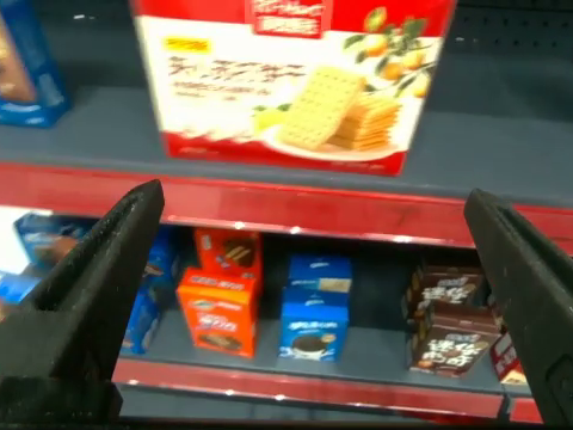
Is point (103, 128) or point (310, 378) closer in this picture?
point (103, 128)

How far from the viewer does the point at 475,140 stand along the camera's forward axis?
14.47 inches

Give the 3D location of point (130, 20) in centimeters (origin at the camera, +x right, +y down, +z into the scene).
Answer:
(-20.9, -26.0, 52.0)

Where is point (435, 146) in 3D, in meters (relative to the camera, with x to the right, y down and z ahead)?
(0.135, -0.062, 0.356)

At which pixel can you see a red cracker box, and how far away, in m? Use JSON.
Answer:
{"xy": [295, 78], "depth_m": 0.272}

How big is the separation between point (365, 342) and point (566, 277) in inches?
23.43

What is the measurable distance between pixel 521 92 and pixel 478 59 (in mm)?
83

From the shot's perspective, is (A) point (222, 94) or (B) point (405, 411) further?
(B) point (405, 411)

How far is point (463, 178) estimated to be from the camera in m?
0.326

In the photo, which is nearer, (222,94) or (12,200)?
(222,94)

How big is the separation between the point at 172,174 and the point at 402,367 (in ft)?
1.619

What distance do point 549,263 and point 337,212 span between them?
231 mm

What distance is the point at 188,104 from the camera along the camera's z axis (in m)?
0.295

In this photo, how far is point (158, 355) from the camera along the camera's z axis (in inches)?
23.68

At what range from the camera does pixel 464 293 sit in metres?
0.618

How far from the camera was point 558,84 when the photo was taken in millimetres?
458

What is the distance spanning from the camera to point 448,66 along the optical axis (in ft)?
1.565

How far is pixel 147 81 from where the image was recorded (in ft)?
1.388
